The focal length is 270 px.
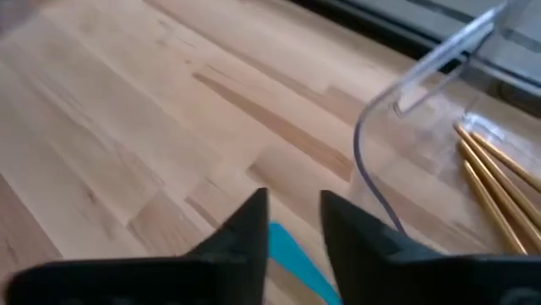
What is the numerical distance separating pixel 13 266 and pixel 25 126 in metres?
0.13

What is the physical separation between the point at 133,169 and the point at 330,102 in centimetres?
17.9

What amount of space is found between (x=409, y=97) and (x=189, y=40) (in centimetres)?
22.8

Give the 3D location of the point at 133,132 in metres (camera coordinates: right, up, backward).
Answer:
(-0.129, 0.017, -0.246)

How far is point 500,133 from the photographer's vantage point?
0.679ft

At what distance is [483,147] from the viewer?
20.6cm

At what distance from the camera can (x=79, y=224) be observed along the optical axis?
212 millimetres

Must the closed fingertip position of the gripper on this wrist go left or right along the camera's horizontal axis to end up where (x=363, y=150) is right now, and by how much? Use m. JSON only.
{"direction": "right", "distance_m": 0.060}

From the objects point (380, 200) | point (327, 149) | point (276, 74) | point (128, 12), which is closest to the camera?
point (380, 200)

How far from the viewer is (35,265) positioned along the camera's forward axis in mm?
197

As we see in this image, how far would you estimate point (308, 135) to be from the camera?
0.23 metres

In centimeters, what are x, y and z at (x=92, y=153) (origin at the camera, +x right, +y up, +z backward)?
(-16.2, -0.2, -23.9)

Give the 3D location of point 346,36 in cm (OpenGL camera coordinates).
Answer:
(7.0, 11.5, -27.3)

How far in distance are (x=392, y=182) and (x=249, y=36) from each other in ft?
0.66

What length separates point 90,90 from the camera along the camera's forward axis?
27.3 centimetres

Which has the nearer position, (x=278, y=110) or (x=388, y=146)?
(x=388, y=146)

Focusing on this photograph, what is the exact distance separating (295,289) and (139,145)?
0.17m

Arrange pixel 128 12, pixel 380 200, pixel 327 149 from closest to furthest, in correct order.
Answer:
pixel 380 200 → pixel 327 149 → pixel 128 12

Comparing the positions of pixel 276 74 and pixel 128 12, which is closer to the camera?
pixel 276 74

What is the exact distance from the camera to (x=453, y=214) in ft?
0.62

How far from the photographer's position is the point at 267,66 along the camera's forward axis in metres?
0.27

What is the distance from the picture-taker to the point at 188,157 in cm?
23.0

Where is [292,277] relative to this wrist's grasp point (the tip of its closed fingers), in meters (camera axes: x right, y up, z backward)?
(0.001, -0.066, -0.074)

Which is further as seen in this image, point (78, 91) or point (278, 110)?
point (78, 91)

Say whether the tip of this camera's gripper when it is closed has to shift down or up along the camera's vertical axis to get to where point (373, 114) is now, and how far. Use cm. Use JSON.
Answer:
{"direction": "up", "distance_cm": 5.0}

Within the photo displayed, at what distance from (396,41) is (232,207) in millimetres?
213

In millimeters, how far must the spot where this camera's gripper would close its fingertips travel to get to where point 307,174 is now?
106
